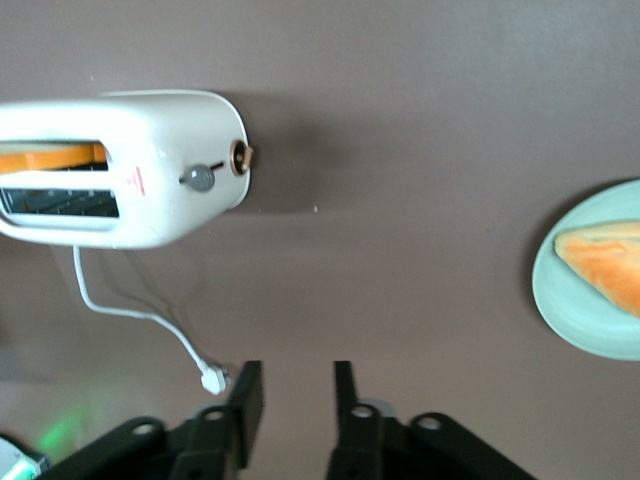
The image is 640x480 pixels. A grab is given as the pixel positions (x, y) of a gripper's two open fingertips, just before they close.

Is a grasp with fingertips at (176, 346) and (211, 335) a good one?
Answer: No

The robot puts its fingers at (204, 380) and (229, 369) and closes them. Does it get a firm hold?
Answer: Yes

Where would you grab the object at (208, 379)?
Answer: [[200, 373], [226, 366]]

